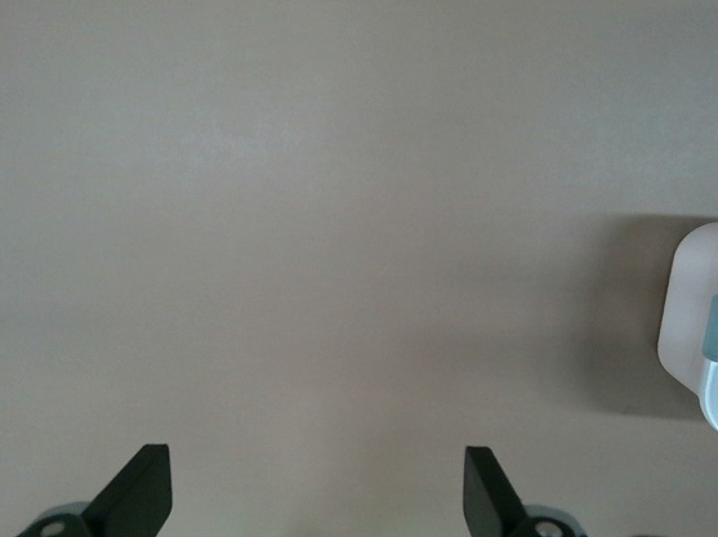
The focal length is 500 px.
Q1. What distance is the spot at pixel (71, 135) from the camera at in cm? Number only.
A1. 62.3

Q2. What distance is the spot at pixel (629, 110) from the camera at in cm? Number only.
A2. 59.5

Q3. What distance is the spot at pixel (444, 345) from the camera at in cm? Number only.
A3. 64.4

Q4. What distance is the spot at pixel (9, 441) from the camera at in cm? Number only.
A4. 68.7

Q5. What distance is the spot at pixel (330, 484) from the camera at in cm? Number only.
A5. 67.7

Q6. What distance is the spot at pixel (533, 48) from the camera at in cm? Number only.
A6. 59.0

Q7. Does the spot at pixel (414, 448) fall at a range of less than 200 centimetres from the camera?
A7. yes

